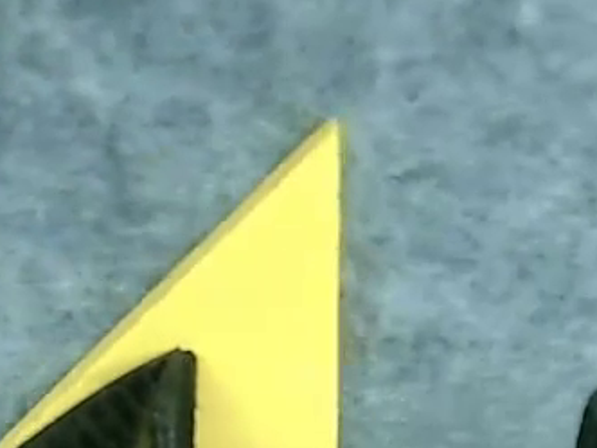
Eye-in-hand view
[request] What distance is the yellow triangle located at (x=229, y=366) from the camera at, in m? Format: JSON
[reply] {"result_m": 0.12}
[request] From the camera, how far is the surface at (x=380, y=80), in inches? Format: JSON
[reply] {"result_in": 4}
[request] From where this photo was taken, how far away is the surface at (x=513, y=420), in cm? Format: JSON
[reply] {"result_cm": 13}
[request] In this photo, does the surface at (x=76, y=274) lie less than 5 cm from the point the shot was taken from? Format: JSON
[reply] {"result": false}
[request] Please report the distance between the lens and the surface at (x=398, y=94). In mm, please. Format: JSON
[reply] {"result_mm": 107}
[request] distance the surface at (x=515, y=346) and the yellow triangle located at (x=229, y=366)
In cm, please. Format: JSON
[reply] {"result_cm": 4}
